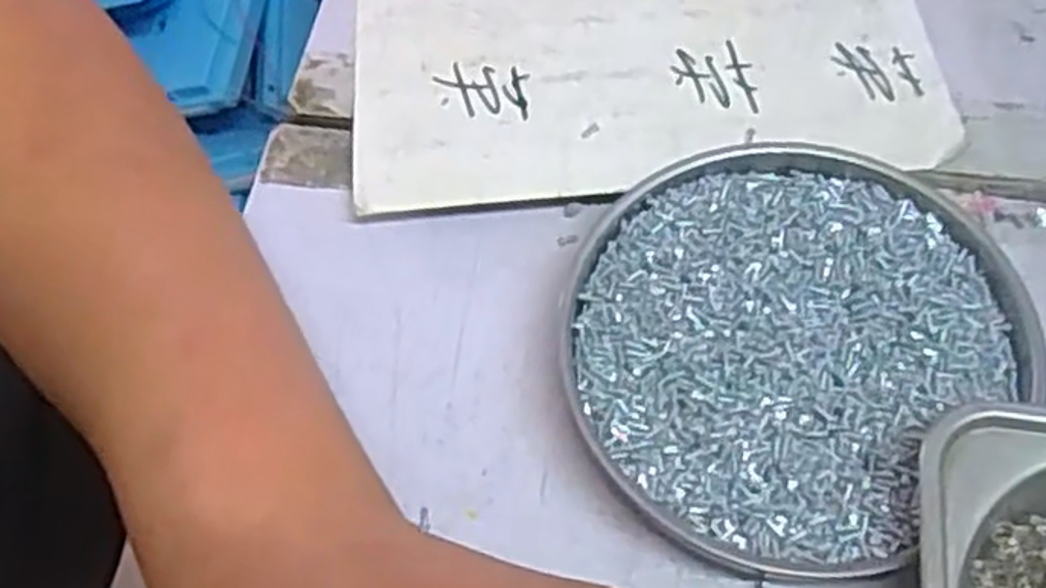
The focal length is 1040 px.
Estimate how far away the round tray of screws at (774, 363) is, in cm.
31.4
